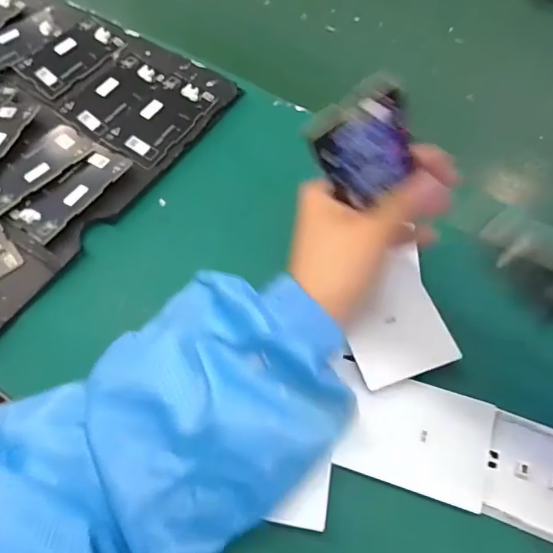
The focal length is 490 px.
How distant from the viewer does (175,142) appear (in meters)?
0.43

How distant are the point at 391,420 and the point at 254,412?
11.0 centimetres

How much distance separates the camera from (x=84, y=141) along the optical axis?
17.11 inches

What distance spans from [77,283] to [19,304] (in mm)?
44

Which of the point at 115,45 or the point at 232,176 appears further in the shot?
the point at 115,45

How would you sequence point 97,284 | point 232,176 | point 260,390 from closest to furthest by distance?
point 260,390, point 97,284, point 232,176

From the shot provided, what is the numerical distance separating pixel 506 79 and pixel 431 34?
103mm

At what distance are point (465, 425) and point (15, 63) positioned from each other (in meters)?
0.52

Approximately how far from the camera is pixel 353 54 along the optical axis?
1.704 feet

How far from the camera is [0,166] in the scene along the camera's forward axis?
0.42 m

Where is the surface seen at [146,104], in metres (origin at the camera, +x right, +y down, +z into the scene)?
(-0.121, -0.159, 0.450)

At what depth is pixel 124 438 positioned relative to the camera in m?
0.26

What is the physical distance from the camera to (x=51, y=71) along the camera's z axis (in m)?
0.48

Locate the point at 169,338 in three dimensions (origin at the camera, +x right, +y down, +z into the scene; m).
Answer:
(-0.064, 0.038, 0.292)

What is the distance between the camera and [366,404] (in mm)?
323

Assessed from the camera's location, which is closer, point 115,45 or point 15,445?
point 15,445

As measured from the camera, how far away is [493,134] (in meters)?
0.47

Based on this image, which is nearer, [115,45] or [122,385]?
[122,385]

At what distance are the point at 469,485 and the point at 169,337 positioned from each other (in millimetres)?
203

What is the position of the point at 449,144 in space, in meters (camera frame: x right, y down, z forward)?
(0.176, -0.135, 0.493)

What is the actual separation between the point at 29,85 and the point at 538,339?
1.635ft

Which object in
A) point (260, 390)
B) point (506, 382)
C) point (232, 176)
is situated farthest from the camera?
point (232, 176)

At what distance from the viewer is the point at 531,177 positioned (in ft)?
1.51
